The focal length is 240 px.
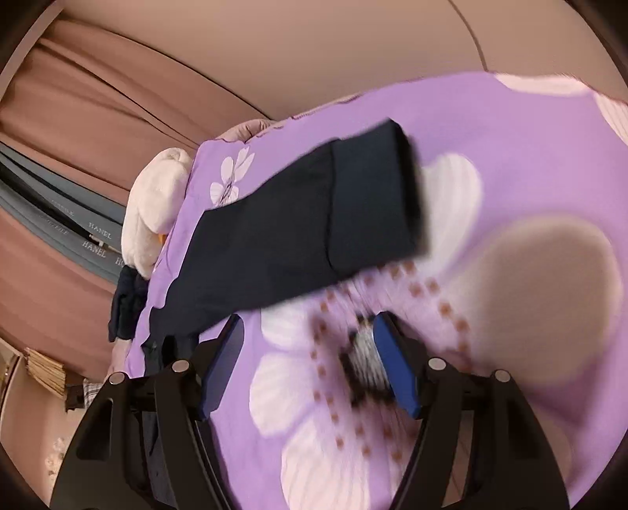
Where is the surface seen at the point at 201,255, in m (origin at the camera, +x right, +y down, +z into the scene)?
(-0.152, 0.000, 0.312)

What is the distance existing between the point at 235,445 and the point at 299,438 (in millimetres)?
97

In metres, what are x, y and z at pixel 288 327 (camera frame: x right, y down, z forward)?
(-0.018, 0.057, 0.184)

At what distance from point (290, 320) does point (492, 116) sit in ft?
0.721

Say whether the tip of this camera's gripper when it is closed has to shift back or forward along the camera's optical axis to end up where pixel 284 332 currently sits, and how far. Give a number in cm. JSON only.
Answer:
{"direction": "forward", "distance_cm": 5.5}

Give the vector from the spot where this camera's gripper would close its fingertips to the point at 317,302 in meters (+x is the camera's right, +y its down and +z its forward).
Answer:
(0.003, -0.003, 0.042)

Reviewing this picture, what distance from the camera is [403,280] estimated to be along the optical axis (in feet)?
0.421

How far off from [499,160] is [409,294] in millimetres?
102

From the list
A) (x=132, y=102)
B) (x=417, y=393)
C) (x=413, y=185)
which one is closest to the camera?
(x=417, y=393)

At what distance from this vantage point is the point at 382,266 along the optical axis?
0.464ft

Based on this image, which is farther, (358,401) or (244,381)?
(244,381)

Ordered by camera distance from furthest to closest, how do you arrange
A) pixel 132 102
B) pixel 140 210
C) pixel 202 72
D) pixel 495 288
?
pixel 202 72 > pixel 132 102 > pixel 140 210 > pixel 495 288

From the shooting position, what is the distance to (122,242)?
0.740m

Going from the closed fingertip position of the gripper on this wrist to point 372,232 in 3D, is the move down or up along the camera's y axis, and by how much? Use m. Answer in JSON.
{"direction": "up", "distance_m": 0.049}

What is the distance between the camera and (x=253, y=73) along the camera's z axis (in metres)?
0.879

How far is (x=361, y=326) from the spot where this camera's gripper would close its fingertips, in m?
0.030

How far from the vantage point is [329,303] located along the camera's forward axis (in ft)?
0.529

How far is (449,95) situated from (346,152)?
4.35 inches

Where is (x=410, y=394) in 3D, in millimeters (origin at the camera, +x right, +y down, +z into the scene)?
(33, 46, 66)

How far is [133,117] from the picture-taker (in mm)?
921

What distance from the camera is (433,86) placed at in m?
0.165

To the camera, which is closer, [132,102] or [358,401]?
[358,401]

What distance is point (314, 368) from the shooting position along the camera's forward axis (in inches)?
5.82

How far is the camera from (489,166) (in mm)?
109

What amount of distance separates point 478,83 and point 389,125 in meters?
0.105

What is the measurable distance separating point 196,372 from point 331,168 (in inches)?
6.18
